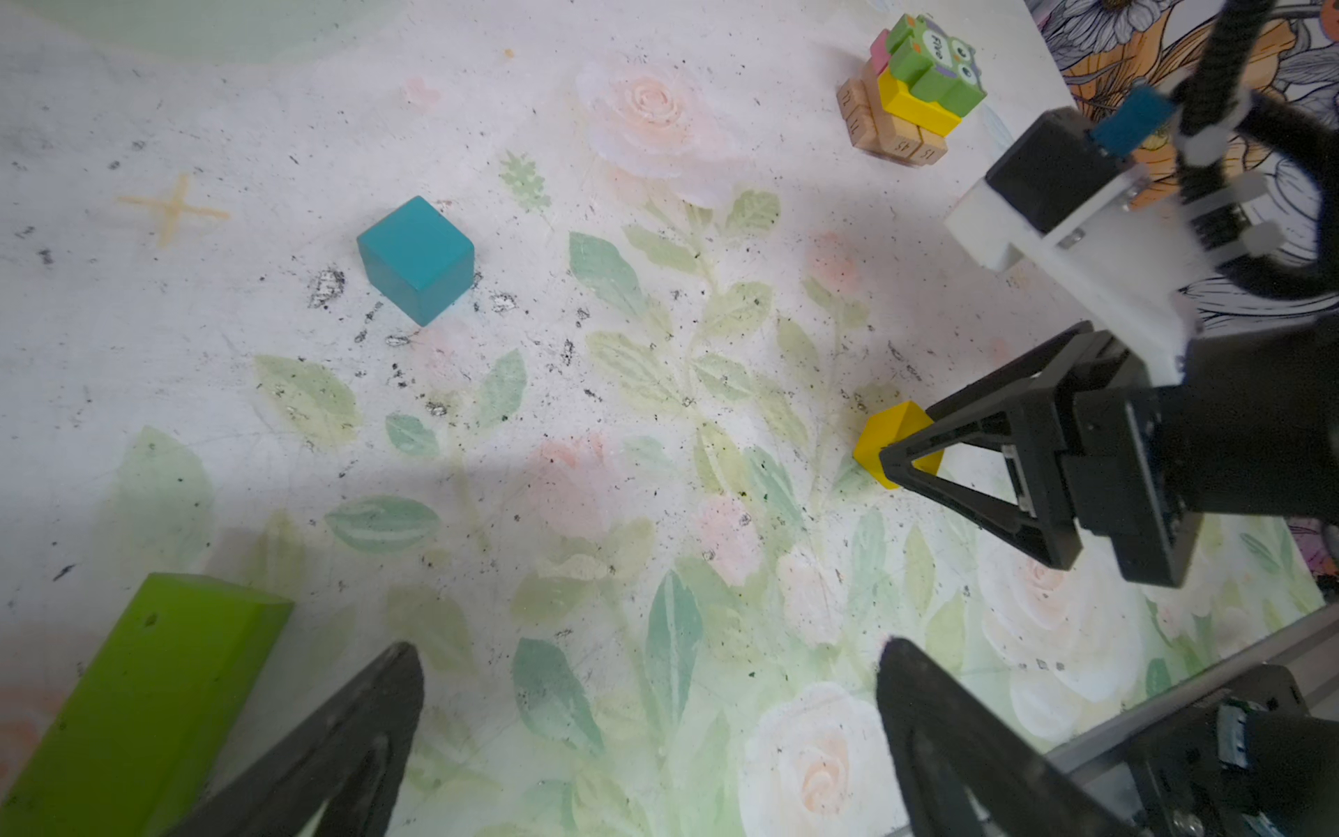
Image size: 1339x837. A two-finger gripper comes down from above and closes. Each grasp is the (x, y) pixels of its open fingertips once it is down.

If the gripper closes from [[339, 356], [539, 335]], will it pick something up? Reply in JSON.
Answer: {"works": false, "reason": "slips"}

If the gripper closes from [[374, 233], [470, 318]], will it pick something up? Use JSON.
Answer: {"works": true}

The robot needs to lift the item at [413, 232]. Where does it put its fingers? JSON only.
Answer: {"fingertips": [[347, 259], [490, 293]]}

